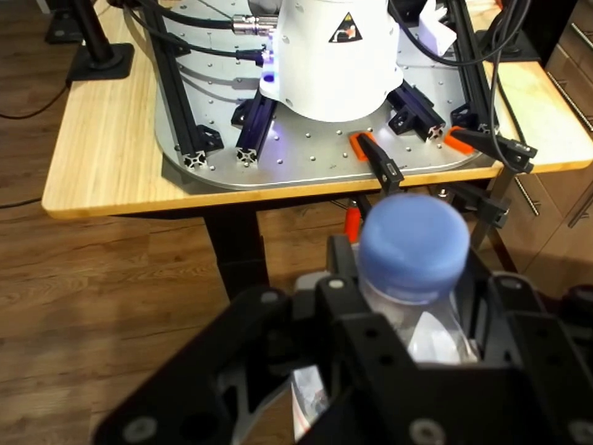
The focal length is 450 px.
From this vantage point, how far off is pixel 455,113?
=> Around 0.576 metres.
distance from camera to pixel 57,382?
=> Maybe 1.309 metres.
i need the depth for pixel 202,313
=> Looks like 1.415 metres.
